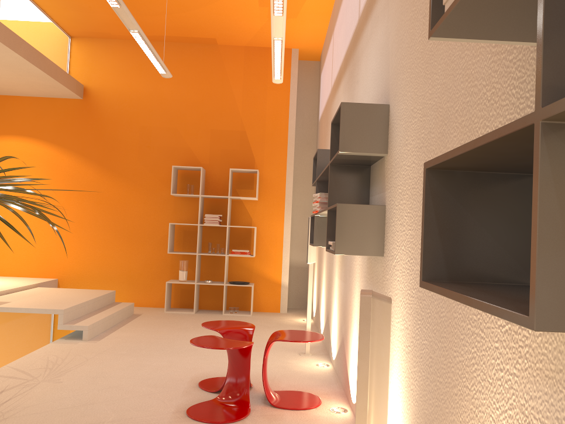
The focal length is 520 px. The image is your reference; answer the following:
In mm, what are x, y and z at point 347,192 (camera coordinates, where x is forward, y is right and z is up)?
(3143, 396, 117)

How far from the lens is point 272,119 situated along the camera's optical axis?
7.55 m

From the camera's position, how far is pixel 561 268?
608 millimetres

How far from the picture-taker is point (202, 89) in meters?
7.56

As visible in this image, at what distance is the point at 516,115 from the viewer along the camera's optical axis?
1.23 metres

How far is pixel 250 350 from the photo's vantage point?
3.41 m

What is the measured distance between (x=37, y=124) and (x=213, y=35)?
9.37 ft

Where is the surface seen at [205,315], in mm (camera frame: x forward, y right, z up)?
(6941, -1028, -1384)

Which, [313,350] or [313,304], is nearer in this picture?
[313,350]

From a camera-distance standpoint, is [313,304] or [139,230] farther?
[139,230]

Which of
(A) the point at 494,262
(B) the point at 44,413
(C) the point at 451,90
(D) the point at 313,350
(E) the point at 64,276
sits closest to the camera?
(A) the point at 494,262

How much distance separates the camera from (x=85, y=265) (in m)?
7.44

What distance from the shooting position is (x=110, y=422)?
9.99 ft

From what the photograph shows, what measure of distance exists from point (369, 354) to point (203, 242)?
249 inches

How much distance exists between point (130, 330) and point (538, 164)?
18.6 ft

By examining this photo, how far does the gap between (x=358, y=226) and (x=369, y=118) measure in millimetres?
560

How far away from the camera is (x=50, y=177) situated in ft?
24.5

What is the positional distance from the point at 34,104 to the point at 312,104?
160 inches

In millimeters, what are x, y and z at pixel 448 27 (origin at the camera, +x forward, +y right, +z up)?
(1037, 334, 370)

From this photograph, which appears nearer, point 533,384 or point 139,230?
point 533,384

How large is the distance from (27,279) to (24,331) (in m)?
0.90

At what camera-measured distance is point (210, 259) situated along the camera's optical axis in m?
7.46

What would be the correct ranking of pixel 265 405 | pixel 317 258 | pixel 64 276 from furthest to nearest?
pixel 64 276 → pixel 317 258 → pixel 265 405
